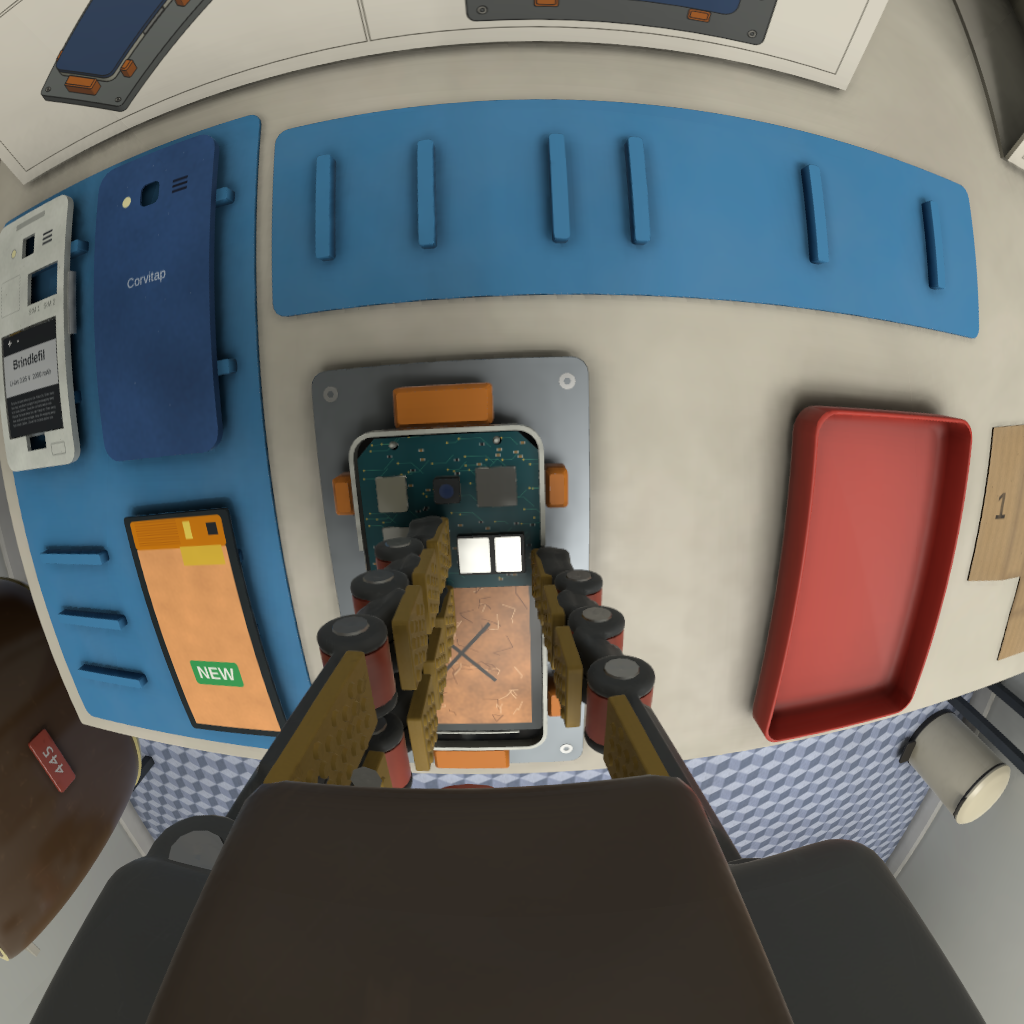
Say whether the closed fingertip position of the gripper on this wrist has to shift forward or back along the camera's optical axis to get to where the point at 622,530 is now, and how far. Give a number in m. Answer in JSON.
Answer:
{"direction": "forward", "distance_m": 0.040}

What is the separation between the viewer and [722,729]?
237 millimetres

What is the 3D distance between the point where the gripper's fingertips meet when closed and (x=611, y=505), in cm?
6.7

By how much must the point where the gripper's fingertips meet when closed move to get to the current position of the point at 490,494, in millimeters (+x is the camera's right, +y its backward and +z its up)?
(-1, -11, 34)

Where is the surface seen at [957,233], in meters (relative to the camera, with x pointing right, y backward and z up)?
(0.224, -0.163, 0.140)

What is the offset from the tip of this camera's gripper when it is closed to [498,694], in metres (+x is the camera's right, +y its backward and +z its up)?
(0.001, -0.037, -0.048)

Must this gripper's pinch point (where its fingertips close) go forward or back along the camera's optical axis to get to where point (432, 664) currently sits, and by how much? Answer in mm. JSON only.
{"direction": "back", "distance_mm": 29}

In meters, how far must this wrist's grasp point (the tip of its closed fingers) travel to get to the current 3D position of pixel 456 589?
0.028

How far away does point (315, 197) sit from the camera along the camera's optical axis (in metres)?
0.161

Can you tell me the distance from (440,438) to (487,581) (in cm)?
5.5

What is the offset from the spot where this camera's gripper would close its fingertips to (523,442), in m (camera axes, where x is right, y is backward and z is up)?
(0.010, -0.008, 0.051)

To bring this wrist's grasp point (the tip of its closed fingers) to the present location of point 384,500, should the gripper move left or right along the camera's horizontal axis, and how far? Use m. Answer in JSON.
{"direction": "left", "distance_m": 0.039}

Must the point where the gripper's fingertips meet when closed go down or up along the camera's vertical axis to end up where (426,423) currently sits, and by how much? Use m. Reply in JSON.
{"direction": "up", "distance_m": 0.058}

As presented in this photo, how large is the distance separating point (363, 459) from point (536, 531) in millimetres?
67

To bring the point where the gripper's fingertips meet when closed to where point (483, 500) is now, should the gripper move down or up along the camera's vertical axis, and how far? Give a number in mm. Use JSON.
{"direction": "up", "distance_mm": 32}

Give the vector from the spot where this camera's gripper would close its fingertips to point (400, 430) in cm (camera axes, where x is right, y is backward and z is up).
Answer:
(-3.2, -0.5, 5.6)

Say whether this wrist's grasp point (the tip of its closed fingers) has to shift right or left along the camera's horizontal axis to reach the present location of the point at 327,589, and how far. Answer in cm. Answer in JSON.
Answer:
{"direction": "left", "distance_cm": 7.4}

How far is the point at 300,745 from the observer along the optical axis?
66 mm

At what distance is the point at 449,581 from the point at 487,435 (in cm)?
5.6

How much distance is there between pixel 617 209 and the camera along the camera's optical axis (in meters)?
0.170
